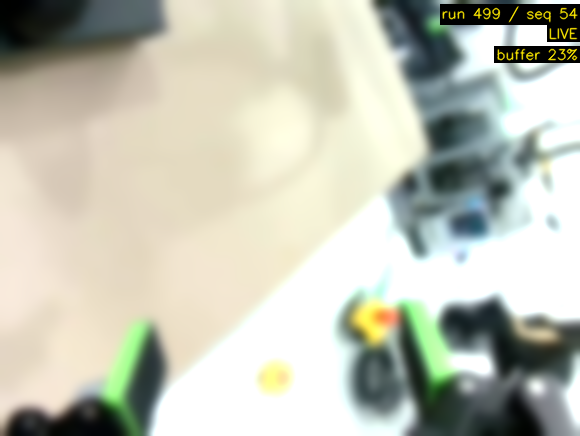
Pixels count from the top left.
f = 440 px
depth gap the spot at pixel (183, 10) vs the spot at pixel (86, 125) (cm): 12.1
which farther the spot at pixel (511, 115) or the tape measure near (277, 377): spot at pixel (511, 115)
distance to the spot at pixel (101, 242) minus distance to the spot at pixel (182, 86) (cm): -10.6
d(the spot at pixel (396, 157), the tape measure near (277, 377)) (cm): 50.2
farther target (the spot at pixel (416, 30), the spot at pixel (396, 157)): spot at pixel (396, 157)
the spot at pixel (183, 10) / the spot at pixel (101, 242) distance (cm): 33.6
